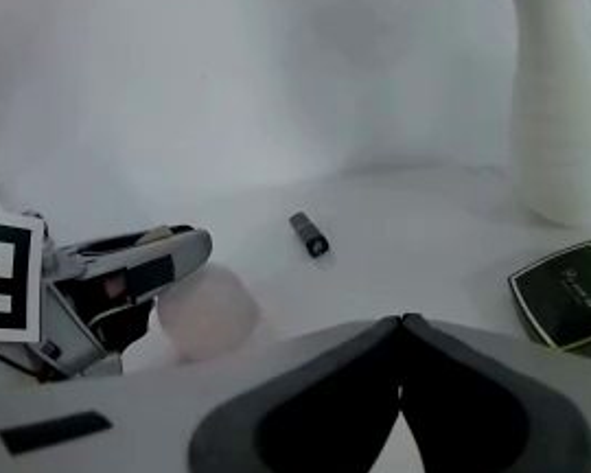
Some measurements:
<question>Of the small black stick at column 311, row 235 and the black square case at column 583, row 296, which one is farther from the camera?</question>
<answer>The small black stick is further.</answer>
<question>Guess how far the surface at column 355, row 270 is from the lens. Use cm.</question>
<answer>Depth: 28.8 cm.</answer>
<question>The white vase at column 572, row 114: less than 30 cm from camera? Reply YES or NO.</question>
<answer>YES</answer>
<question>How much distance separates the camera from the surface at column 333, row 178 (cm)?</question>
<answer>Maybe 47.7 cm.</answer>
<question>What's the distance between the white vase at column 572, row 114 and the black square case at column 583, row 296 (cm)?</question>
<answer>About 10.5 cm.</answer>
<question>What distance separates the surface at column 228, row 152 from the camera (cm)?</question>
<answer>58.0 cm.</answer>
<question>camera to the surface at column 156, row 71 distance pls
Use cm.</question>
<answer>That's 56.2 cm.</answer>
